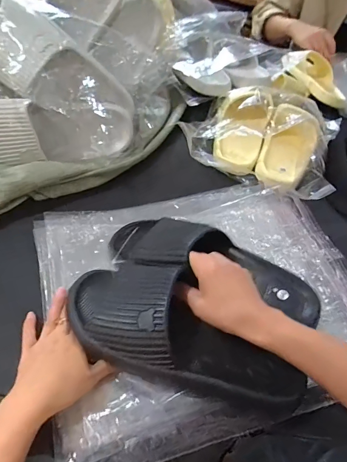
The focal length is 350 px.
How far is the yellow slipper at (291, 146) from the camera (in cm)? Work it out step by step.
Opposite edges: (299, 107), (269, 185)
Actual size parallel to the image plane ≈ 14.8 cm
Apparent size = sqrt((299 - 269)^2 + (185 - 107)^2) = 84 px
Distance = focal length * actual size / apparent size = 350 * 14.8 / 84 = 61.7 cm
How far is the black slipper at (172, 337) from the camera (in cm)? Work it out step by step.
Opposite edges: (68, 318), (307, 378)
Actual size parallel to the image plane ≈ 25.8 cm
Apparent size = sqrt((307 - 68)^2 + (378 - 318)^2) = 246 px
Distance = focal length * actual size / apparent size = 350 * 25.8 / 246 = 36.7 cm
